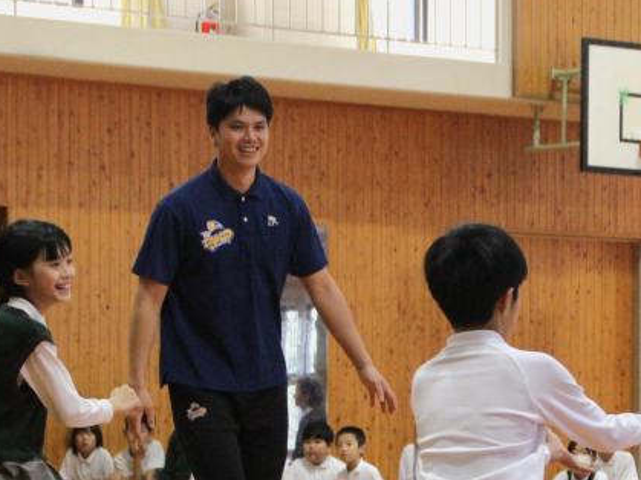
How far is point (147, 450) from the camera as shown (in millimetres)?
12835

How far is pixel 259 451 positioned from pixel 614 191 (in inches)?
402

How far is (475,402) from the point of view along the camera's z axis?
3.28m

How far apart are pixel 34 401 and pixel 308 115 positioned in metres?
9.70

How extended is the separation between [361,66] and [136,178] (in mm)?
2054

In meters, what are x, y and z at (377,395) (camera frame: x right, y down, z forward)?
(0.17, 0.47, 4.90)

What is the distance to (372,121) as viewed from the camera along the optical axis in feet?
46.7

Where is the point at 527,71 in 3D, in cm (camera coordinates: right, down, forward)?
(175, -143, 1361)

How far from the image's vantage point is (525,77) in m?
13.6

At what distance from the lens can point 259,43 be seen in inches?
507

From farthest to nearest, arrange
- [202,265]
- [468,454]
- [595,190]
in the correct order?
[595,190], [202,265], [468,454]

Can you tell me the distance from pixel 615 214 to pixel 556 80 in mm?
1841

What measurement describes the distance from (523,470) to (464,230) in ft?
1.68

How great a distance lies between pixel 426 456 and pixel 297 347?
10584mm

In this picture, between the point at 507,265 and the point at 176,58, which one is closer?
the point at 507,265

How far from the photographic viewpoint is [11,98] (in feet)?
43.0

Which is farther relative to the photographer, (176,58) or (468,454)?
(176,58)

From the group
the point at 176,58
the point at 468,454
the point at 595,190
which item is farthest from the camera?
the point at 595,190

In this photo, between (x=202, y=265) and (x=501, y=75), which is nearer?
(x=202, y=265)

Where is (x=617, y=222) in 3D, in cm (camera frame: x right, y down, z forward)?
(278, -17, 1498)

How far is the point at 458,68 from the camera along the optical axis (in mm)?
13452

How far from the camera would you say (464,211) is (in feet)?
47.4

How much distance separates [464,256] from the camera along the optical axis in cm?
331
